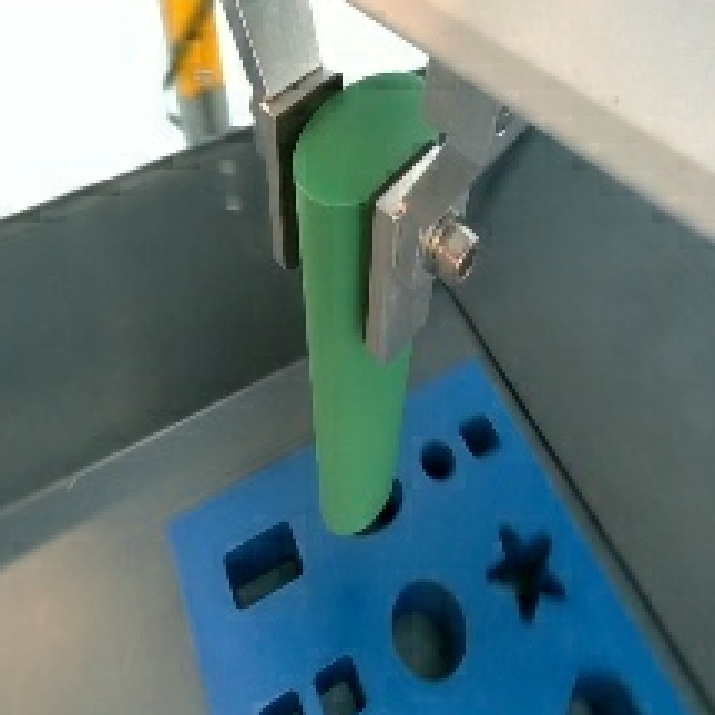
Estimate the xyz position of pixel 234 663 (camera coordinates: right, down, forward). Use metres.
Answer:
(-0.068, 0.126, 0.276)

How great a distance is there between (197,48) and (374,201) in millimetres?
277

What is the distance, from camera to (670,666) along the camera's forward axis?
1.107ft

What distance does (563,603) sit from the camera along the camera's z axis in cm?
30.3

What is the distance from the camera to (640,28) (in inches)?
2.50

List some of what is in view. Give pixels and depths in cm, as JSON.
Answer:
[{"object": "board", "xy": [573, 623], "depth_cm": 29.8}]

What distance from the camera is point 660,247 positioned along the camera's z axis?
0.368m

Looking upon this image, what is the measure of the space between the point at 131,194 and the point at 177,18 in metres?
0.091

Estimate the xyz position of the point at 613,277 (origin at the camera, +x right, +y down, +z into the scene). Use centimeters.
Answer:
(18.3, -4.3, 38.5)

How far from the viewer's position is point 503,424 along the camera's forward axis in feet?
1.174

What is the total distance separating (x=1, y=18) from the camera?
0.331m

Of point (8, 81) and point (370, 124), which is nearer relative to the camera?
point (370, 124)

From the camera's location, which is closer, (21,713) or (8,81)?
(21,713)

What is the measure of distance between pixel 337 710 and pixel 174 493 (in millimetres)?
163

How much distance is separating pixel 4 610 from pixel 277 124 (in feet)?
1.108

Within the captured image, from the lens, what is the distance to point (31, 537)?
13.75 inches

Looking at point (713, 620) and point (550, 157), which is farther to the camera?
point (550, 157)

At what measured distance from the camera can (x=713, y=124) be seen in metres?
0.061
